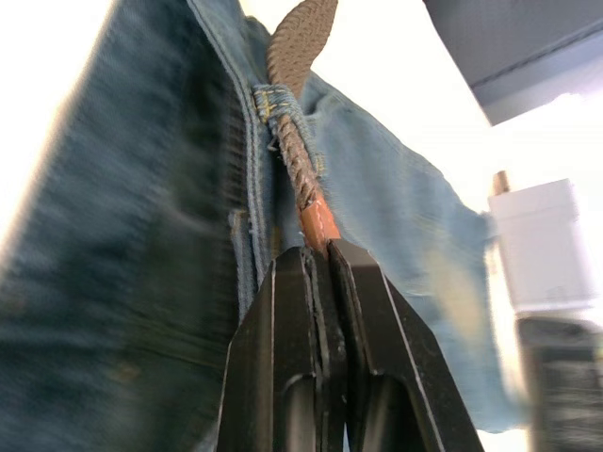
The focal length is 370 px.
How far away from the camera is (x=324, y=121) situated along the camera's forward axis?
0.851 feet

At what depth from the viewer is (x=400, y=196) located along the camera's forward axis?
314 mm

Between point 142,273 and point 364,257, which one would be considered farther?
point 142,273

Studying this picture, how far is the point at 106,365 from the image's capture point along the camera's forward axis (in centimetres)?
11.5

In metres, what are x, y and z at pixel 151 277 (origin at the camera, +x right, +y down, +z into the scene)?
(-0.054, 0.019, 0.133)

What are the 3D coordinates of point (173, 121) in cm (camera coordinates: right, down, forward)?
(-5.5, -4.4, 15.8)

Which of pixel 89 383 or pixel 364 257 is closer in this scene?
pixel 364 257

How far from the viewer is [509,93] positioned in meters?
0.859

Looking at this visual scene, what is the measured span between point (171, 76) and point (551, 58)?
919 mm

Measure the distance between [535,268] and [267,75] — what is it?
52.5 centimetres

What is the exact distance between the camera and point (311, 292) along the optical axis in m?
0.069

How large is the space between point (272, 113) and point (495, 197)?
552 mm

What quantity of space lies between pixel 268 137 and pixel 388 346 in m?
0.077

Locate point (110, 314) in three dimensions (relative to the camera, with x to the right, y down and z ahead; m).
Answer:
(-0.062, 0.030, 0.120)

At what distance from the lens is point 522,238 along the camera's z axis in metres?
0.530

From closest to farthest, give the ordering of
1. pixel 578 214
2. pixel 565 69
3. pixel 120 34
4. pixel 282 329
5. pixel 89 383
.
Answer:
pixel 282 329
pixel 89 383
pixel 120 34
pixel 578 214
pixel 565 69

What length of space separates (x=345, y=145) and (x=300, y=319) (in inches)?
8.95

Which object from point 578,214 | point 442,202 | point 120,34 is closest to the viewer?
point 120,34

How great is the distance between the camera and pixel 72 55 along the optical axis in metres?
0.135

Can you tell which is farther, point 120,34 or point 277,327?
point 120,34

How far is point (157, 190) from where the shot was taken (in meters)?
0.145

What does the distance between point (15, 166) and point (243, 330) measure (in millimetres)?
98

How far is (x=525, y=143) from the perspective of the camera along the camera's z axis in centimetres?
55.0
